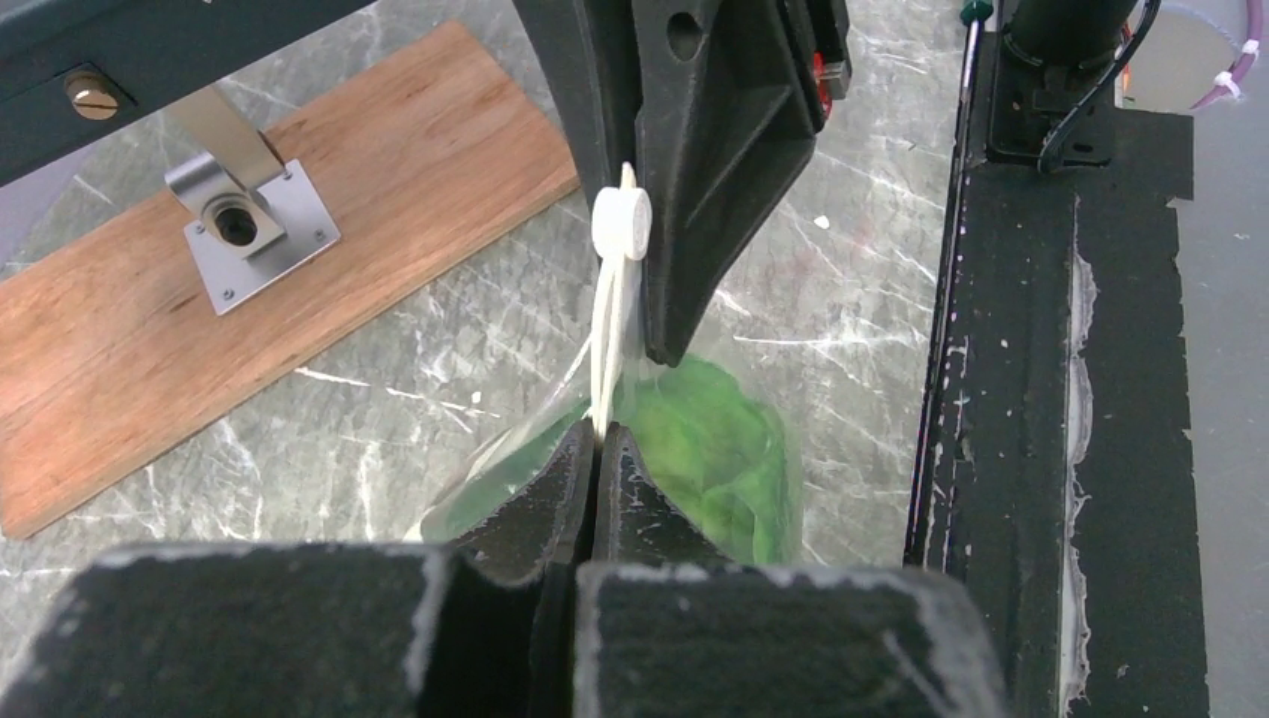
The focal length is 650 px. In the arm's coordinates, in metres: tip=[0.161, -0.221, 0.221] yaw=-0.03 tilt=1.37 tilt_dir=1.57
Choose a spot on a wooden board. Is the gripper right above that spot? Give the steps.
Wooden board: pixel (430, 150)
Where the gripper would land: (693, 582)
Error right in the picture ≈ -0.182 m
Error up in the picture ≈ 0.309 m
Picture right, in the arm's axes = (cos(yaw), sin(yaw)) = (cos(-0.03), sin(-0.03)) = (1.000, -0.030)
Picture up, in the arm's axes = (-sin(yaw), cos(yaw)) = (0.030, 1.000)
Move = error right · picture right + error up · picture up = -0.182 · (1.000, -0.030) + 0.309 · (0.030, 1.000) = (-0.173, 0.314) m
Goal = tip + move = (0.161, -0.221) + (-0.173, 0.314) = (-0.012, 0.093) m
Distance to move = √((-0.173)² + 0.314²) = 0.359 m
Lined up (within 0.02 m)? 0.359 ≥ 0.02, so no
